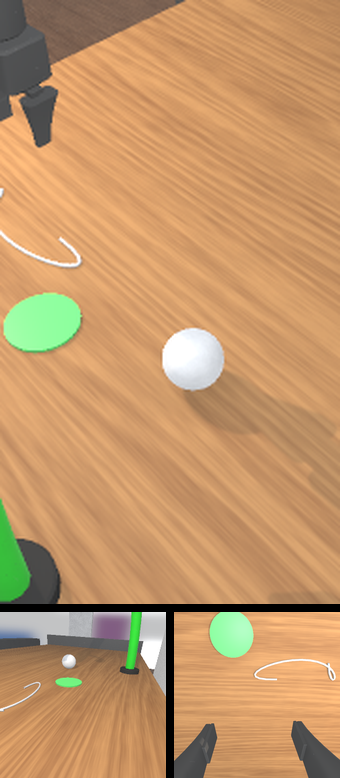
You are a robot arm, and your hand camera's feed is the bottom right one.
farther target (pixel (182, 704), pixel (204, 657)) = pixel (182, 704)
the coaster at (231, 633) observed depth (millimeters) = 274
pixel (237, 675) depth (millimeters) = 323
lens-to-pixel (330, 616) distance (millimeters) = 277
